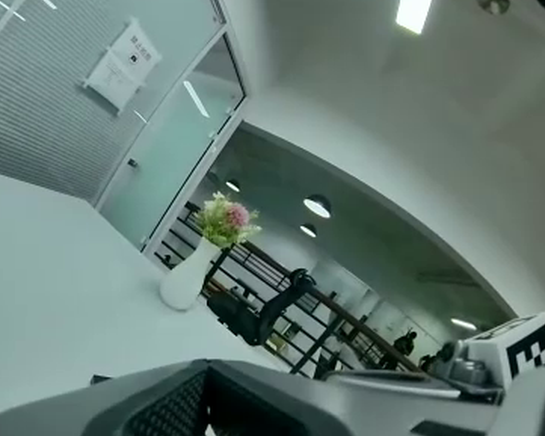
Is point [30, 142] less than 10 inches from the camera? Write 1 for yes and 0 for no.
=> 0
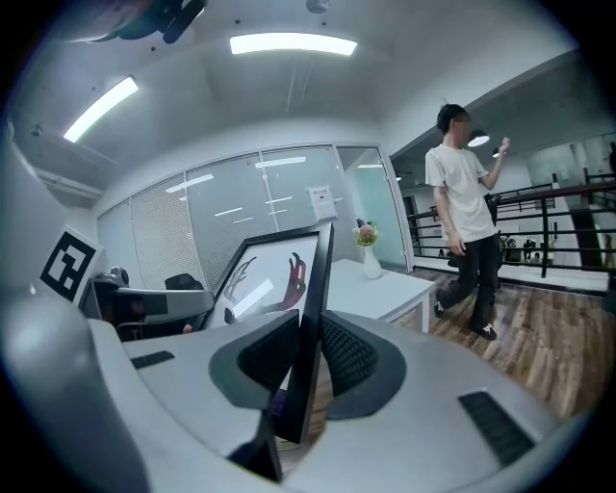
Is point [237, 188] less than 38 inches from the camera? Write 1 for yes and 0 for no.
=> 0
